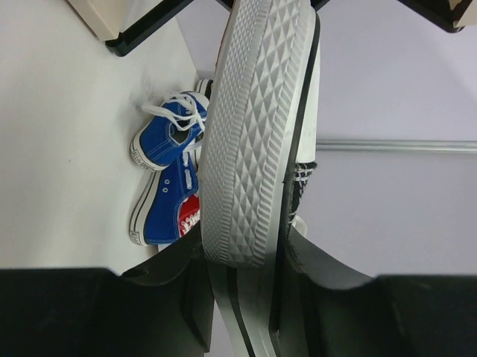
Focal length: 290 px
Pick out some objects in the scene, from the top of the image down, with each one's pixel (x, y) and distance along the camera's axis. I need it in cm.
- blue sneaker: [174, 125]; 45.5 cm
- blue sneaker: [168, 207]; 47.1 cm

